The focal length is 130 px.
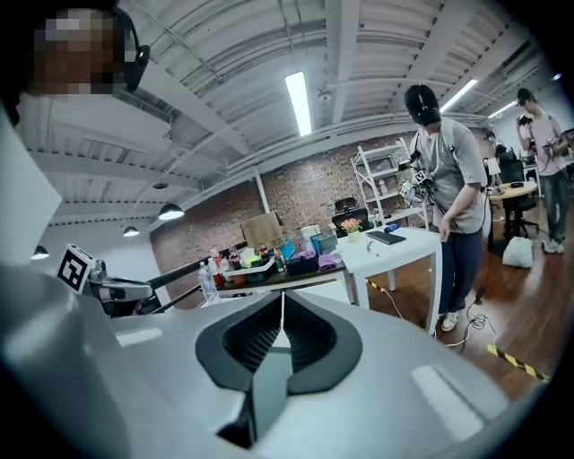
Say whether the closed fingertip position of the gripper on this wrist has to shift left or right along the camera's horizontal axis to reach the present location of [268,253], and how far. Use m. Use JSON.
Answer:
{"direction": "left", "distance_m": 0.122}

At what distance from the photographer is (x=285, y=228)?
2.966 m

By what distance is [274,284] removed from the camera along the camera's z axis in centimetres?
82.0

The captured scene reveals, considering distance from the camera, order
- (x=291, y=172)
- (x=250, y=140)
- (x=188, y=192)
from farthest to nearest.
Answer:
(x=188, y=192) > (x=291, y=172) > (x=250, y=140)

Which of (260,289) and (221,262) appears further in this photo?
(221,262)

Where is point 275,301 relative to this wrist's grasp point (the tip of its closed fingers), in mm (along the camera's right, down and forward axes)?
(-1, 7, -10)

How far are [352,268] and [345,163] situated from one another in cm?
263.9

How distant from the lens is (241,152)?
2409 millimetres

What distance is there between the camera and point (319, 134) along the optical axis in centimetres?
228.9

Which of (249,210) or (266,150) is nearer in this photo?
(266,150)

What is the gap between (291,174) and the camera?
2.851 meters

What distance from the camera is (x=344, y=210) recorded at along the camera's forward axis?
5.497 feet

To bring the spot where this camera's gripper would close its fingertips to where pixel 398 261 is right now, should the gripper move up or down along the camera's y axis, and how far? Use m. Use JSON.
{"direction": "down", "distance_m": 0.127}

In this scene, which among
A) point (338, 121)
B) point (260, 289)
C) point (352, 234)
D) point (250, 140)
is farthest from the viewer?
point (250, 140)

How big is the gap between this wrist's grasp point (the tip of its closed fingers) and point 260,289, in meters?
0.848

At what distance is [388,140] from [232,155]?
11.565 ft

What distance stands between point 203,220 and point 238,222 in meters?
1.181

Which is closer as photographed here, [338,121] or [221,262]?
[221,262]

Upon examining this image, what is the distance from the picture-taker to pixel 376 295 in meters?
1.220

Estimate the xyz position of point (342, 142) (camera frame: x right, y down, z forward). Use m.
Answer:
(1.218, -1.789, 2.509)

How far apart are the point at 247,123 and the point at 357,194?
8.157ft

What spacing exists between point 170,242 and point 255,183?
376.4cm

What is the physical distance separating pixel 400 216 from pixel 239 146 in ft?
10.262

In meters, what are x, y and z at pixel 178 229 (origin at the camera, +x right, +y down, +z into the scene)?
(-3.469, 0.157, 3.727)

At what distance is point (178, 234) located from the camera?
12.274 ft

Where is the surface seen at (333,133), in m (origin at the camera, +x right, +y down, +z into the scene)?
(0.940, -1.817, 2.277)

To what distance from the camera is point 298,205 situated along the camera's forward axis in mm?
2871
